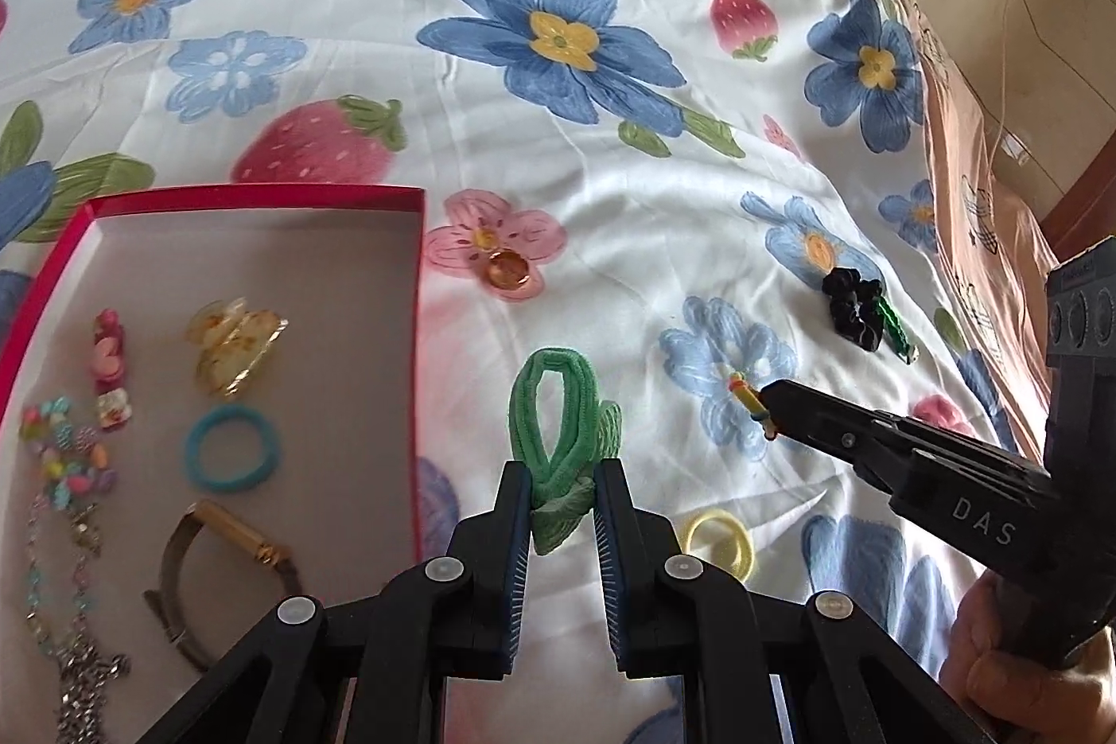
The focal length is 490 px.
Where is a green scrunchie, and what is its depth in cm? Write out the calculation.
Pixel: (592, 425)
Opposite edges: (512, 451), (618, 451)
Apparent span = 618 - 512 = 106 px
Actual span: about 2.9 cm
Distance = focal length * actual span / apparent span = 490 * 2.9 / 106 = 13.4 cm
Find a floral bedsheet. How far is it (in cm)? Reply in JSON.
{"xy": [635, 73], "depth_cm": 45.7}
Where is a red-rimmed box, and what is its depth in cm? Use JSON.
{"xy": [326, 256], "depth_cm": 21.9}
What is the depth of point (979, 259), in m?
0.77
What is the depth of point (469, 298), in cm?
23.8
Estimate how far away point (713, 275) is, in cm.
31.1
